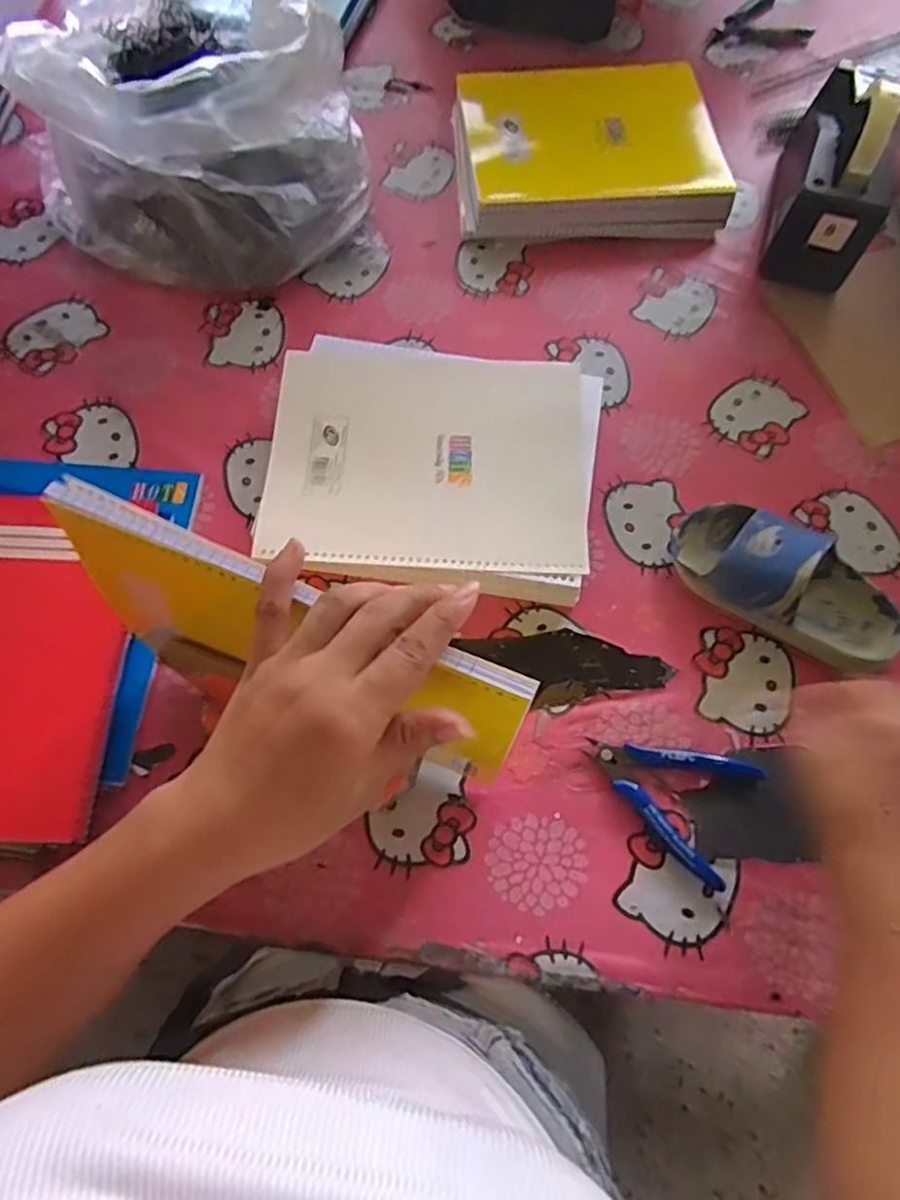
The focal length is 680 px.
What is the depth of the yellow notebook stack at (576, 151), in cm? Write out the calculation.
Edge pixels: (456, 163), (721, 149)
Actual size parallel to the image plane ~ 26.9 cm
Apparent size = sqrt((721 - 456)**2 + (163 - 149)**2) = 265 px
Depth = focal length * actual size / apparent size = 680 * 26.9 / 265 = 69.0 cm
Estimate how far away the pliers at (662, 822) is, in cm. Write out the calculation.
Edge pixels: (595, 743), (721, 892)
Actual size parallel to the image plane ~ 13.4 cm
Apparent size = sqrt((721 - 595)**2 + (892 - 743)**2) = 195 px
Depth = focal length * actual size / apparent size = 680 * 13.4 / 195 = 46.7 cm
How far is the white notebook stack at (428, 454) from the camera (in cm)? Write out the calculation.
Edge pixels: (270, 445), (591, 489)
Actual size parallel to the image plane ~ 26.1 cm
Apparent size = sqrt((591 - 270)**2 + (489 - 445)**2) = 324 px
Depth = focal length * actual size / apparent size = 680 * 26.1 / 324 = 54.8 cm
